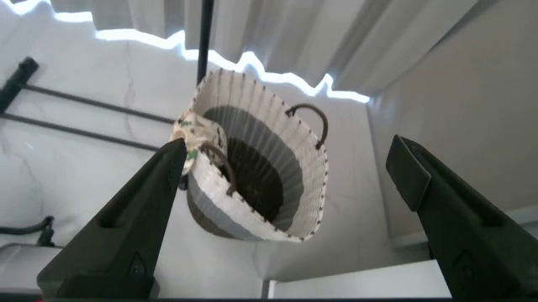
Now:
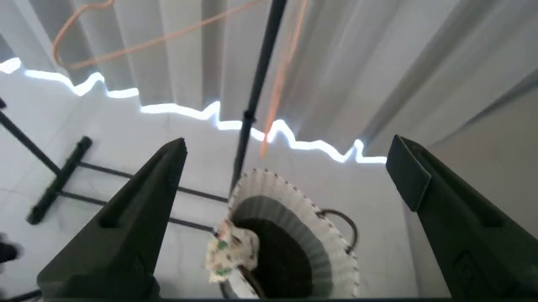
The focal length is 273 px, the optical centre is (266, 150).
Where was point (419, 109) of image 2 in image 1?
[387, 32]
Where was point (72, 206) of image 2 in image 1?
[18, 130]
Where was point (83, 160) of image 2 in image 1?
[29, 83]
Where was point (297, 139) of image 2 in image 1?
[266, 70]
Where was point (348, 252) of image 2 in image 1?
[318, 147]
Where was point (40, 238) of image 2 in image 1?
out of view
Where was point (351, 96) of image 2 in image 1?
[321, 16]
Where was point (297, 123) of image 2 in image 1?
[266, 53]
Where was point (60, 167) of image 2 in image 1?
[1, 88]
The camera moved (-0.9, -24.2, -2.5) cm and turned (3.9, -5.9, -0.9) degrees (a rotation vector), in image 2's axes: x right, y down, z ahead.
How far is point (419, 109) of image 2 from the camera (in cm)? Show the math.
In image 1: (387, 32)
Lens distortion: small
Without the rotation = (387, 32) rotated by (-3.9, 5.9, 0.9) degrees = (420, 50)
Disparity in y = 50 - 109 = -59 px
Pixels from centre = 50 - 150 = -100 px
Depth = (focal length * move down - pixels from centre * move ahead) / disparity = (273 * (-24.2) - (-100) * (-2.5)) / (-59) = (-6606.6 - 250) / (-59) = -6856.6 / (-59) = 116.2 cm
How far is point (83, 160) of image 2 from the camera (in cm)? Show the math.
In image 1: (29, 83)
Lens distortion: small
Without the rotation = (29, 83) rotated by (-3.9, 5.9, 0.9) degrees = (78, 104)
Disparity in y = 104 - 160 = -56 px
Pixels from centre = 104 - 150 = -46 px
Depth = (focal length * move down - pixels from centre * move ahead) / disparity = (273 * (-24.2) - (-46) * (-2.5)) / (-56) = (-6606.6 - 115) / (-56) = -6721.6 / (-56) = 120.0 cm
